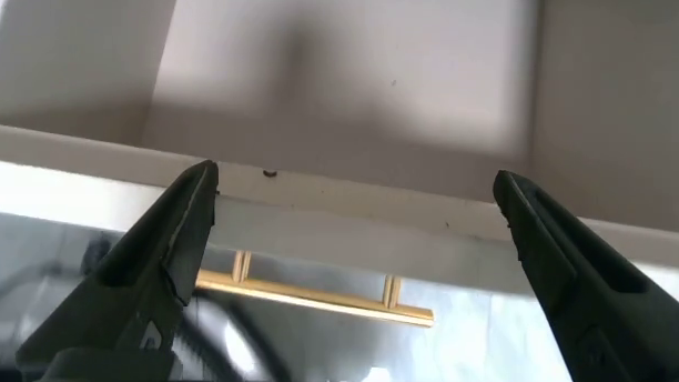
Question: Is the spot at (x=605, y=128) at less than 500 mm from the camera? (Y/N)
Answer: Y

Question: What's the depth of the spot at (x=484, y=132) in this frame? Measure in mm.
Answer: 315 mm from the camera.

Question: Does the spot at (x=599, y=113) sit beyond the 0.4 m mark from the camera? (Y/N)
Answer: N

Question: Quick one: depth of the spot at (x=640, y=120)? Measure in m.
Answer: Looks like 0.199 m.

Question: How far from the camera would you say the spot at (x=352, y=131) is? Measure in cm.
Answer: Around 31.3 cm.

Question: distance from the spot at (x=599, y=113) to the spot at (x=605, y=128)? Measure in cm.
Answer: About 1.3 cm apart.

